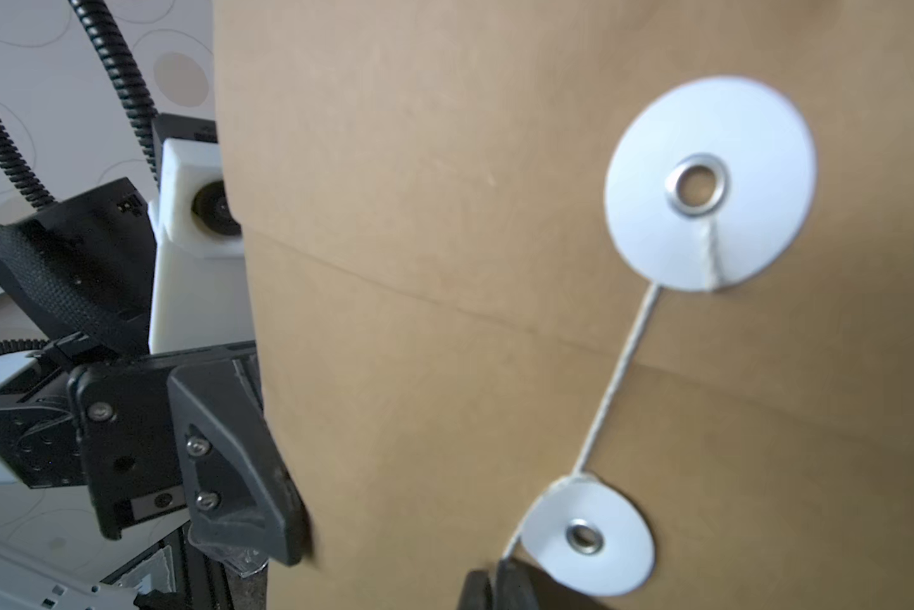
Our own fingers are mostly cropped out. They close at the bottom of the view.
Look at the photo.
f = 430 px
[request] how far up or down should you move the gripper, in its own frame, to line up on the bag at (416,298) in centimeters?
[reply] A correction of 6.0 centimeters up.
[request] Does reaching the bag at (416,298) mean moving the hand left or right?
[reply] Left, that's it.
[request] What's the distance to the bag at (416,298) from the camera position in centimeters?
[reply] Somewhere near 7.8 centimeters.
